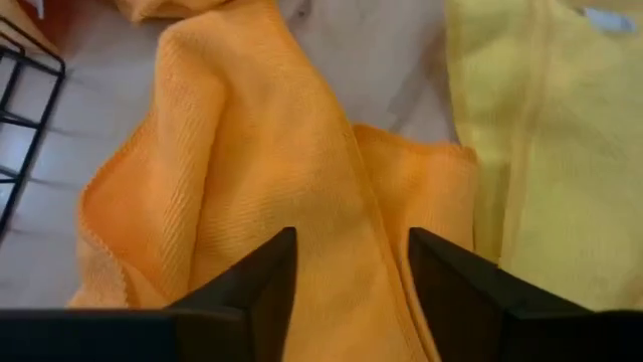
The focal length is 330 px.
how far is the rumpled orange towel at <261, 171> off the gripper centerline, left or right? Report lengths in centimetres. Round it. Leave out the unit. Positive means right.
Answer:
-4
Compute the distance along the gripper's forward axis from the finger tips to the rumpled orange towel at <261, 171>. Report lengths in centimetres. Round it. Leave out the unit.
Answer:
4
